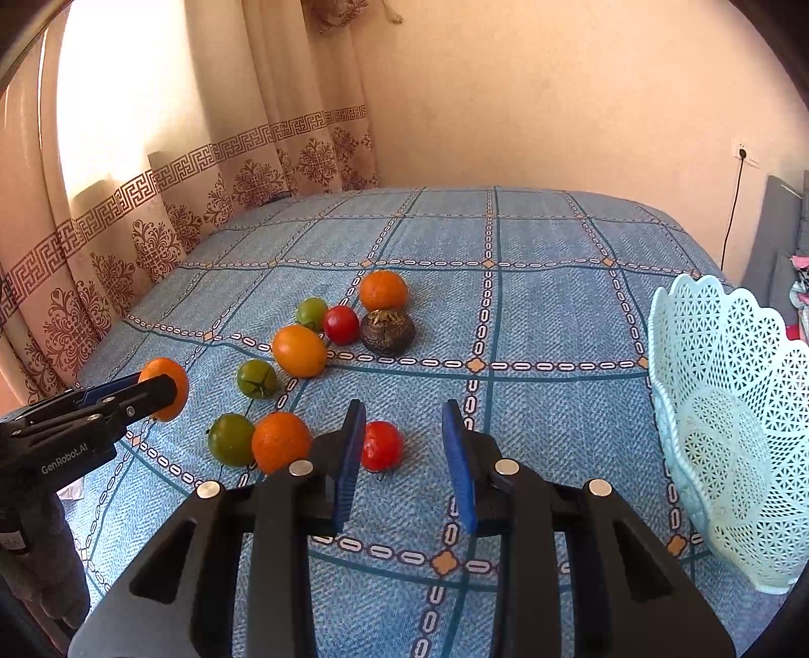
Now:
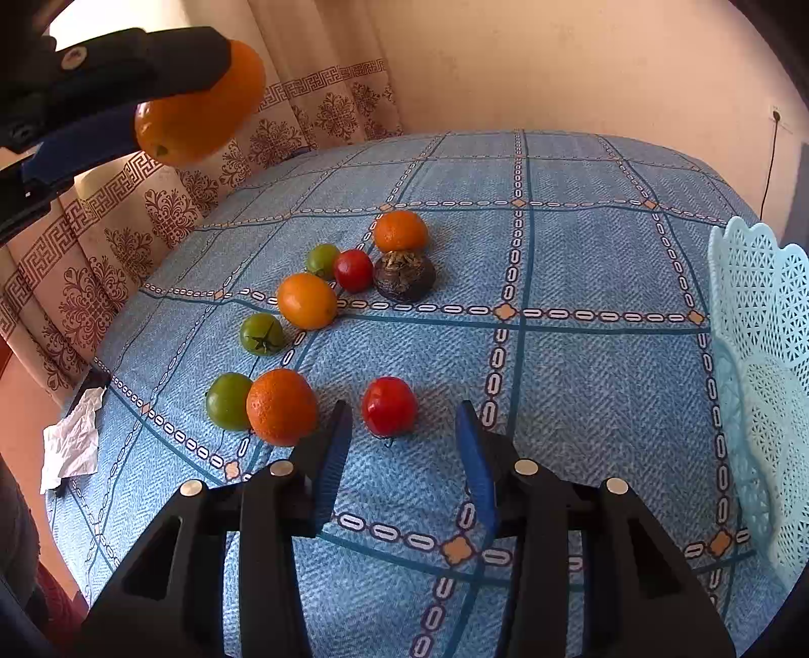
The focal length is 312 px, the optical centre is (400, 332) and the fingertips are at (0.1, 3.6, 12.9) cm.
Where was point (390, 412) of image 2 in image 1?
[382, 450]
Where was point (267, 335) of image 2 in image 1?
[264, 380]
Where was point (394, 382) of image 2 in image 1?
[384, 425]
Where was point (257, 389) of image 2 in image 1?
[263, 426]
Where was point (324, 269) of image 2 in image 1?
[314, 322]
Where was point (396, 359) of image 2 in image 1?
[382, 406]
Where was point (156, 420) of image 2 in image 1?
[149, 452]
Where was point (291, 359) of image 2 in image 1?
[285, 403]
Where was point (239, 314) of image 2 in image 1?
[231, 358]
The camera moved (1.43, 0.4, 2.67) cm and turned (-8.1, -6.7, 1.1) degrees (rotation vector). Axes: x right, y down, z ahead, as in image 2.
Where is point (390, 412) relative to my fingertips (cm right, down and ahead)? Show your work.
Match in image 1: (382, 450)
Lens distortion: small
Without the rotation = (382, 450) rotated by (8.1, 6.7, -1.1) degrees = (420, 402)
Parallax in x = 420 − 390 = 30 px
Pixels from centre = 420 − 400 = 20 px
Depth = (focal length × move right − pixels from centre × move ahead) / parallax = (312 × 1.43 − 20 × 2.67) / 30 = (446.16 − 53.4) / 30 = 392.76 / 30 = 13.1 cm
Right of the camera = (x − centre x) × depth / focal length = (390 − 400) × 13.1 / 312 = -0.4 cm
Down from the camera = (y − centre y) × depth / focal length = (412 − 332) × 13.1 / 312 = 3.4 cm
Offset = (right, down, depth) − fingertips = (-0.4, 3.4, 13.1) − (0.1, 3.6, 12.9) = (-0.5, -0.2, 0.2) cm
Would closing now pinch that exact spot? yes
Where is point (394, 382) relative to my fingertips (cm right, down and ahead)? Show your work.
Match in image 1: (384, 425)
Lens distortion: small
Without the rotation = (384, 425) rotated by (8.1, 6.7, -1.1) degrees = (422, 379)
Parallax in x = 422 − 394 = 28 px
Pixels from centre = 422 − 400 = 22 px
Depth = (focal length × move right − pixels from centre × move ahead) / parallax = (312 × 1.43 − 22 × 2.67) / 28 = (446.16 − 58.74) / 28 = 387.42 / 28 = 13.8 cm
Right of the camera = (x − centre x) × depth / focal length = (394 − 400) × 13.8 / 312 = -0.3 cm
Down from the camera = (y − centre y) × depth / focal length = (382 − 332) × 13.8 / 312 = 2.2 cm
Offset = (right, down, depth) − fingertips = (-0.3, 2.2, 13.8) − (0.1, 3.6, 12.9) = (-0.4, -1.4, 0.9) cm
Would closing now pinch that exact spot? maybe
